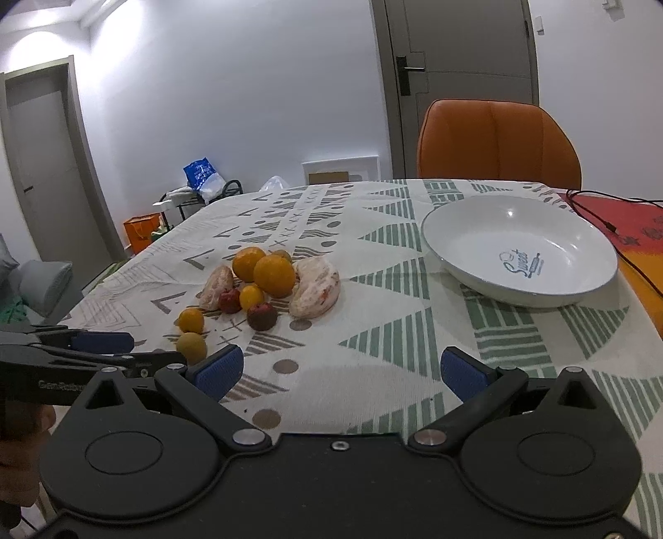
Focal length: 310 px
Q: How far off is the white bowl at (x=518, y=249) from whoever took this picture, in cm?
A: 29.9 cm.
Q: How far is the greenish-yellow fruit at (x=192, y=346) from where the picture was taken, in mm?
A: Close to 223 mm.
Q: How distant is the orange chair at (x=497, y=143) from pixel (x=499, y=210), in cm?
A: About 53.5 cm.
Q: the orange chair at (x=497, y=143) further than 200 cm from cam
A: No
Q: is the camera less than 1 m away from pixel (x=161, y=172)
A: No
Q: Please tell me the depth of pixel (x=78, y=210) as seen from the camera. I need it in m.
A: Roughly 1.912 m.
